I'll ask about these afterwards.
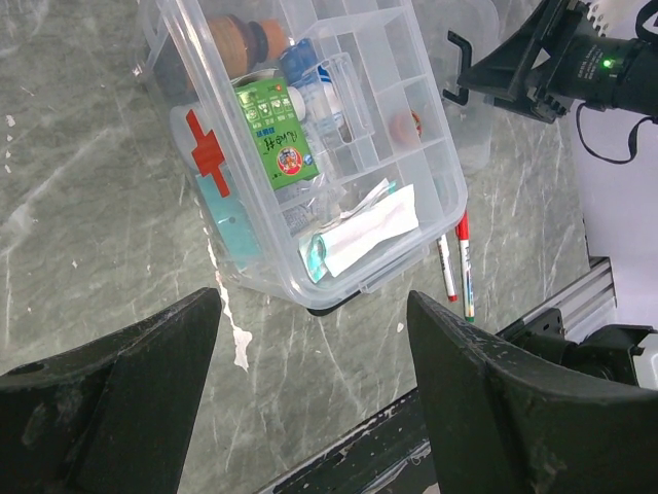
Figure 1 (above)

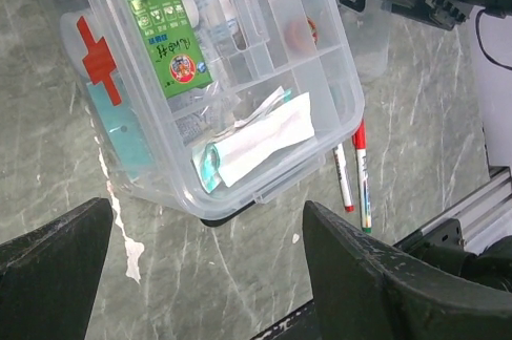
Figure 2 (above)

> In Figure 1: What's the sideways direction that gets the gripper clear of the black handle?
Left.
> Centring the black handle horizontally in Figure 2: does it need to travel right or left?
Left.
